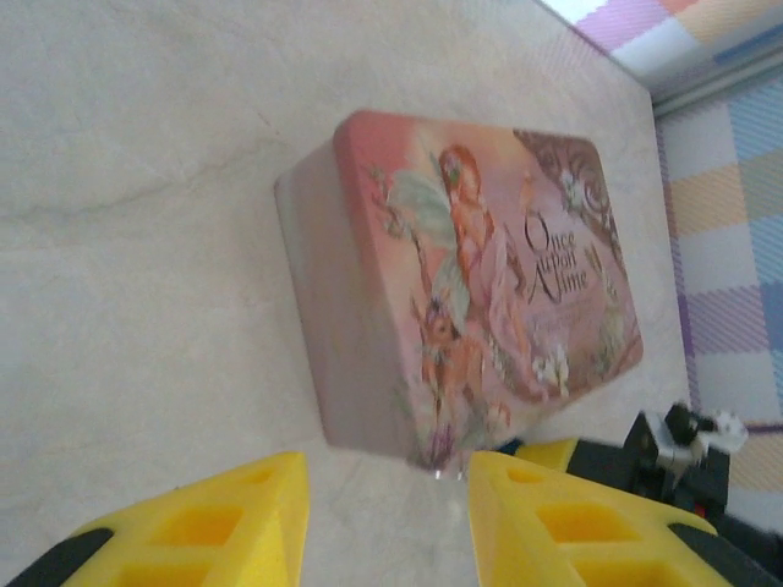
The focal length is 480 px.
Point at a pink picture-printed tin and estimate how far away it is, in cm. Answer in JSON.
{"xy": [455, 256], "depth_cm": 25.2}
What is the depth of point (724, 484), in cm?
24.0
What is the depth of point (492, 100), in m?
0.445
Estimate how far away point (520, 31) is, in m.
0.496
